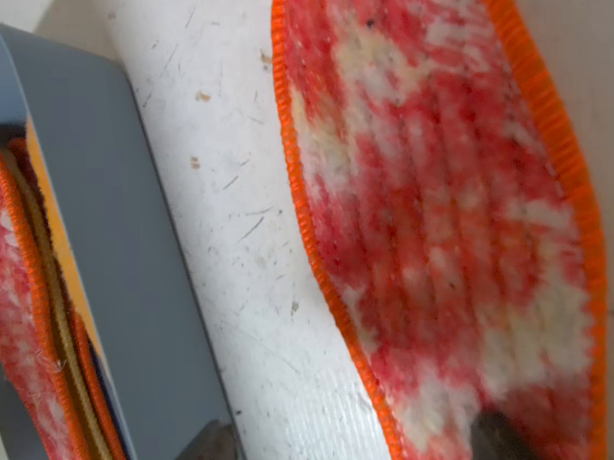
Operator: Suppose the picture is rotated 270 degrees clockwise. Is the orange-edged insole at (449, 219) then in the top or bottom half?
Robot: top
Operator: Would you need to subtract from the orange-edged insole's x-coordinate to reach the centre's x?
Robot: yes
